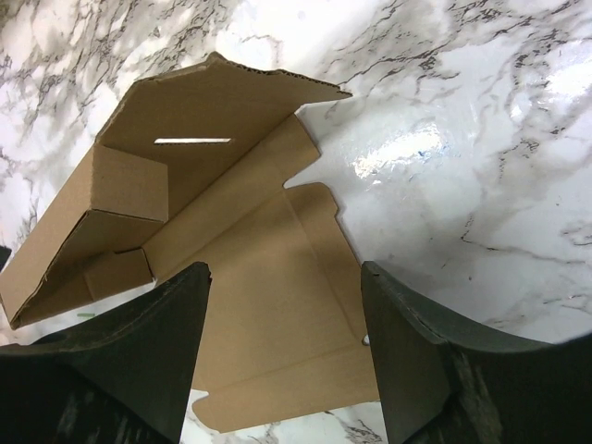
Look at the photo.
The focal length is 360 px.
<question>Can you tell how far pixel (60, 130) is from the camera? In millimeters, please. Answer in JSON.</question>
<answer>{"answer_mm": 283}</answer>
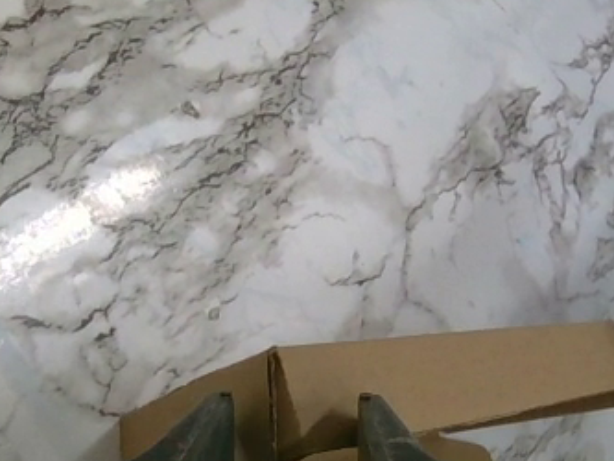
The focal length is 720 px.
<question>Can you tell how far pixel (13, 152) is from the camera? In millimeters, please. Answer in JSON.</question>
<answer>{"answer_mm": 211}</answer>
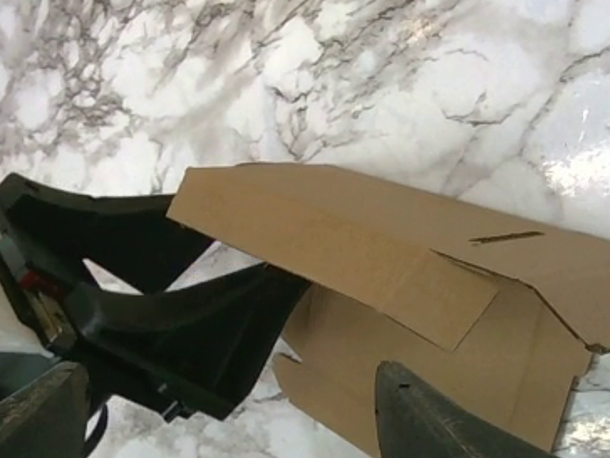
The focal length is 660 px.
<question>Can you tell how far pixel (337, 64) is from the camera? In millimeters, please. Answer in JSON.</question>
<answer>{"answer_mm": 327}</answer>
